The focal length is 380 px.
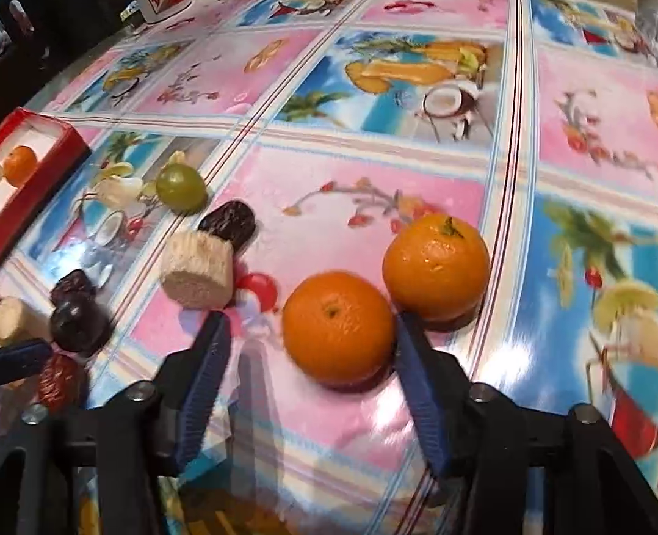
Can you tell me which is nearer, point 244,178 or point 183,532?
point 183,532

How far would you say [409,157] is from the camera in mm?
173

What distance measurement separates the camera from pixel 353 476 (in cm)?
10.9

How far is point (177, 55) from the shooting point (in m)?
0.310

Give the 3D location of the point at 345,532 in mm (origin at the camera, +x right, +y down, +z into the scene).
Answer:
(6, 86, 98)

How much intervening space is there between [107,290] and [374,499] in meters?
0.156

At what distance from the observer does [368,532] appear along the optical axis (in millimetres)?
97

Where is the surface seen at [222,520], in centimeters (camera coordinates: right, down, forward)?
(-3.5, 9.0, 10.6)

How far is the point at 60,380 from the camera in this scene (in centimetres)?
12.9

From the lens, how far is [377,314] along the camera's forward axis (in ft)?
0.352

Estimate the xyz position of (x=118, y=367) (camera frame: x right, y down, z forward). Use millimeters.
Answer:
(-93, 47, 145)

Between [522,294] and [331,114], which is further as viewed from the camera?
[331,114]

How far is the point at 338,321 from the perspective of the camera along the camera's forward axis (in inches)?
4.14

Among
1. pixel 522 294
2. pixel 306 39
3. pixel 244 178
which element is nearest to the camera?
pixel 522 294

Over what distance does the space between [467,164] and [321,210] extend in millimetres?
72

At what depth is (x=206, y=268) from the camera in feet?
0.431

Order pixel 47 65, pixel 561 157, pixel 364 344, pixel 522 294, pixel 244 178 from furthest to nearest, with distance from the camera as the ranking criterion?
pixel 47 65 > pixel 244 178 > pixel 561 157 > pixel 522 294 > pixel 364 344

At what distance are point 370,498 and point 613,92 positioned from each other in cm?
25.6

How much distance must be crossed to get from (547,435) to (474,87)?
0.192 m

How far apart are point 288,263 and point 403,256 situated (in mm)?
58

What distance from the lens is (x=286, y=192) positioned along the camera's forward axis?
0.177m

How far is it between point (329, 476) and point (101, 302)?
137 millimetres

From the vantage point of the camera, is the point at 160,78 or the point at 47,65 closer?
the point at 160,78
